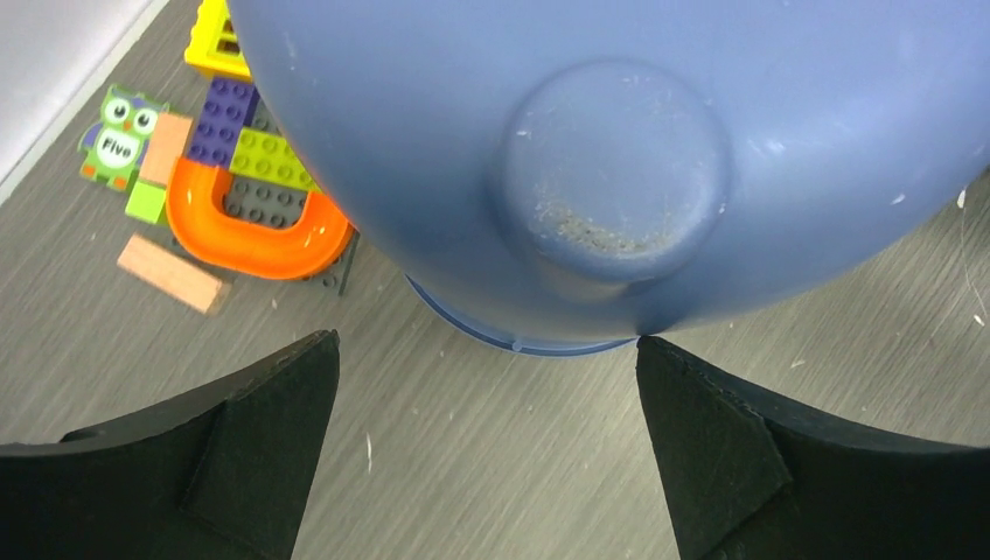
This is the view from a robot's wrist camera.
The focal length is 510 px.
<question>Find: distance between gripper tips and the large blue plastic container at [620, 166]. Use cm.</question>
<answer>about 8.1 centimetres</answer>
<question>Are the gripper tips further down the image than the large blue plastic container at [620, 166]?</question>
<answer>yes</answer>
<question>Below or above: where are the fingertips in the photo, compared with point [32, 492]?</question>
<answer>above</answer>
